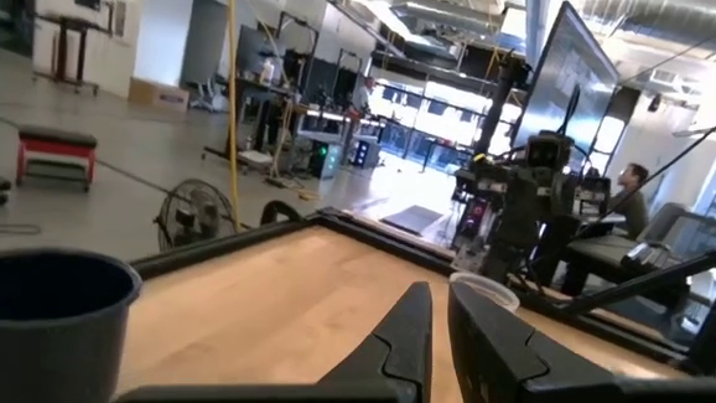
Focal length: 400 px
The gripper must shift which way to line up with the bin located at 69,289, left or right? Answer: left
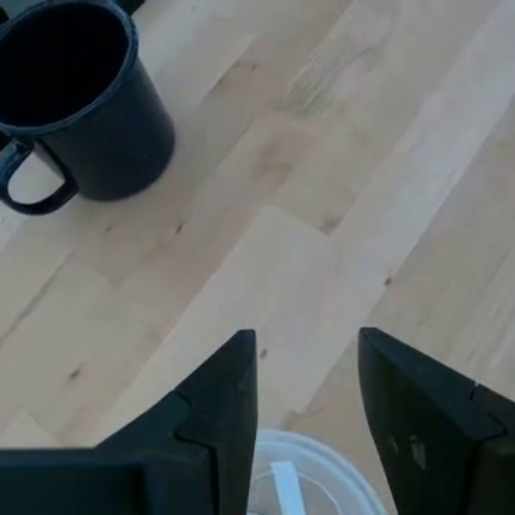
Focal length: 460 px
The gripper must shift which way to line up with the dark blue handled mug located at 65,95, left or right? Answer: left
